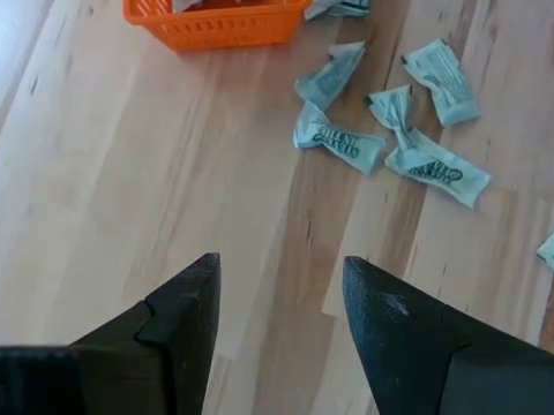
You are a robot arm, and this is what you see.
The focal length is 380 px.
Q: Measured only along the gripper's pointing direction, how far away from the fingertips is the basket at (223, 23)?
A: Along where the gripper points, the separation between its tips and the basket is 0.159 metres.
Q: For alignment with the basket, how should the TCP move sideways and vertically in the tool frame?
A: For a straight-on approach to the basket, shift the end effector 0.029 metres to the left and 0.086 metres up.
